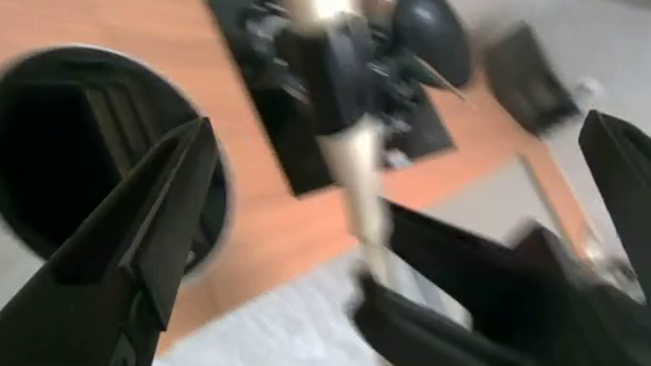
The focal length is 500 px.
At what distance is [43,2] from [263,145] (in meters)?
0.309

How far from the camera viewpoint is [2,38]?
45.7cm

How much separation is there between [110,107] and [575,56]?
5.066ft

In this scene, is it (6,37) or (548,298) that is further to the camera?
(6,37)

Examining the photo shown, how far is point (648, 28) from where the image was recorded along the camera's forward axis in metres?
1.370

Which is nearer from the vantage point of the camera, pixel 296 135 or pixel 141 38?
pixel 141 38

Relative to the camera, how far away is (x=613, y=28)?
142.7 cm

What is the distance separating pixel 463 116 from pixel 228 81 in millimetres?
789

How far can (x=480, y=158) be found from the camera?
1267 millimetres

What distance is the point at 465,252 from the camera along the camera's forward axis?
7.57 inches

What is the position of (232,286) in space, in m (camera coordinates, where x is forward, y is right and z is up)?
(0.549, -0.100, -0.112)

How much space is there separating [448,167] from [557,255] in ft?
3.131

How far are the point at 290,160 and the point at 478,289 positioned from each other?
1.839ft

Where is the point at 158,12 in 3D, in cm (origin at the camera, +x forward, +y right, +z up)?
(63.9, -21.6, 22.2)

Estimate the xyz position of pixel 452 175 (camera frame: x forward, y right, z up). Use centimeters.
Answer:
(111.4, 29.6, 1.8)

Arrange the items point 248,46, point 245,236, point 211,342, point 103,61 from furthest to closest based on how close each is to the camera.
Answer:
point 211,342 > point 248,46 > point 245,236 > point 103,61

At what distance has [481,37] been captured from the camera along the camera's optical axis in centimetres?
157.2

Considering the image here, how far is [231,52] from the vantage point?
728mm

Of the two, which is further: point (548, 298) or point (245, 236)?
point (245, 236)

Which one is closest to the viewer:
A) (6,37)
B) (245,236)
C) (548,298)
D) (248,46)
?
(548,298)

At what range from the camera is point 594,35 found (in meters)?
1.460

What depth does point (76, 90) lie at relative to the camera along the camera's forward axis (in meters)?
0.263

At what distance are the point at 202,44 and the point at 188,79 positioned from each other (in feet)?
0.266
